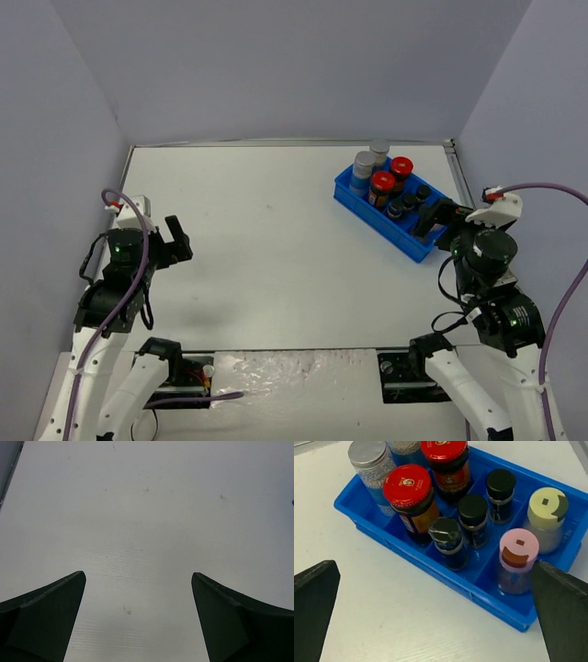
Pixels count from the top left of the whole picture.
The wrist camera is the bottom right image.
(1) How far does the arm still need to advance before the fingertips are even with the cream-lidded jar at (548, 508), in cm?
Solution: 19 cm more.
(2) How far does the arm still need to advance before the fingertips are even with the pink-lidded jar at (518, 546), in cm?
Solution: 15 cm more.
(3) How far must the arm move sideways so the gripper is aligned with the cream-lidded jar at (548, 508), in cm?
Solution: My estimate is 14 cm to the right.
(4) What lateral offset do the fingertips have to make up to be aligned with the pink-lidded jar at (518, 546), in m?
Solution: 0.10 m to the right or so.
